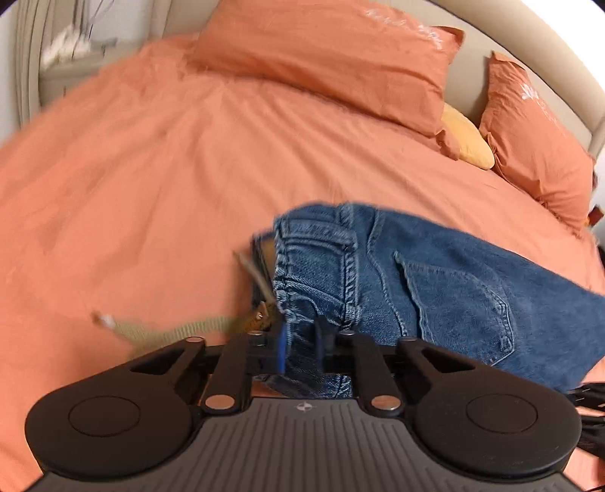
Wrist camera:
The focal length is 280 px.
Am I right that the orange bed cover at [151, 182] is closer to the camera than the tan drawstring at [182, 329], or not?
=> No.
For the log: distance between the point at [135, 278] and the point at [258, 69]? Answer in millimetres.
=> approx 566 millimetres
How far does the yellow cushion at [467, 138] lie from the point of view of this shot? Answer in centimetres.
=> 63.9 centimetres from the camera.
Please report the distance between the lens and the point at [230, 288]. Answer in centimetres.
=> 23.1 centimetres from the camera.
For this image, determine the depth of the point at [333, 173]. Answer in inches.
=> About 15.3 inches from the camera.
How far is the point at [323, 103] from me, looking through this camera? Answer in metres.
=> 0.560 metres or so.
